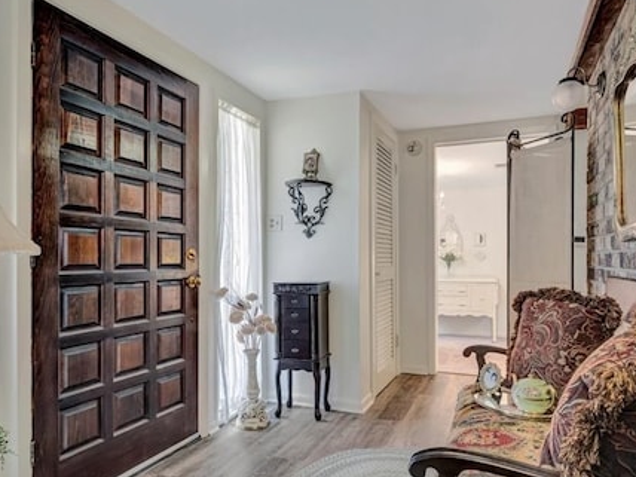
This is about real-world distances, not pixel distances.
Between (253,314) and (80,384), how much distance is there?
4.29 feet

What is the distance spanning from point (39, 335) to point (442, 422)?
2.45 metres

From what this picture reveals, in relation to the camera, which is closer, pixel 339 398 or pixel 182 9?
pixel 182 9

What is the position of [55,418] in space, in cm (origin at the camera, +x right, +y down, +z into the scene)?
(-113, 78, 203)

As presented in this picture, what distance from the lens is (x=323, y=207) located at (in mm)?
3538

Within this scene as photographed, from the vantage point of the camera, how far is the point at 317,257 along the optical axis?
354cm

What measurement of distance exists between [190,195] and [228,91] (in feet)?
2.85

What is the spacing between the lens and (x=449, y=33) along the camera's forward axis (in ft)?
8.44

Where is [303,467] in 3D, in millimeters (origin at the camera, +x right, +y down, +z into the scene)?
(-72, 1242, 2426)

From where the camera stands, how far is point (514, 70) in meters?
3.04

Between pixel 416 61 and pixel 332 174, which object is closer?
pixel 416 61

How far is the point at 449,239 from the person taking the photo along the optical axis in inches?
266

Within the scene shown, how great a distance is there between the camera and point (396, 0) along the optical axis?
2.28 meters

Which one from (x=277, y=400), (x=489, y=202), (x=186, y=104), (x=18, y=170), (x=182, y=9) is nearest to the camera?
(x=18, y=170)

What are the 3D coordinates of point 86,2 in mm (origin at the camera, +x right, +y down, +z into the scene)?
(-1063, -1090, 2287)

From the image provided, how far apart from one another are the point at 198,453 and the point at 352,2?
2583 millimetres

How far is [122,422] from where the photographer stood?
2.37 m

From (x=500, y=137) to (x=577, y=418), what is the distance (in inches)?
143

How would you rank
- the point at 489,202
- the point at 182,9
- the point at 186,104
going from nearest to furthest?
the point at 182,9 → the point at 186,104 → the point at 489,202

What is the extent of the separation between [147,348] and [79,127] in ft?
3.83

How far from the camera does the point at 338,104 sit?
353 cm

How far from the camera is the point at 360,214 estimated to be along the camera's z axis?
3446 mm

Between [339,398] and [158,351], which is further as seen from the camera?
[339,398]
